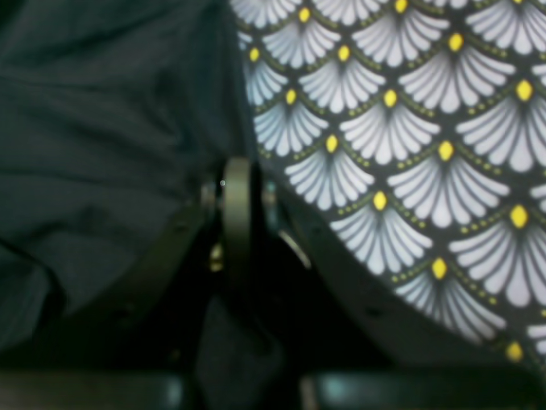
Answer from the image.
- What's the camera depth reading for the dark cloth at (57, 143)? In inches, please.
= 5.8
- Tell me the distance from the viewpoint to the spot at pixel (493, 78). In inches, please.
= 4.5
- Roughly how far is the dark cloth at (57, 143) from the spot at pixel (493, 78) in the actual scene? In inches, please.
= 7.4
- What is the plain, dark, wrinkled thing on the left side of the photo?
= It is a piece of dark cloth.
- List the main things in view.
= dark cloth, fan-patterned fabric, dark gripper
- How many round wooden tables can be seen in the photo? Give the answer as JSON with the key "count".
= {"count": 0}
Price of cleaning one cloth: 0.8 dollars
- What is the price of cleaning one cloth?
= Cleaning one cloth costs 0.8 dollars.
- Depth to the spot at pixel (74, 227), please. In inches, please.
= 5.3
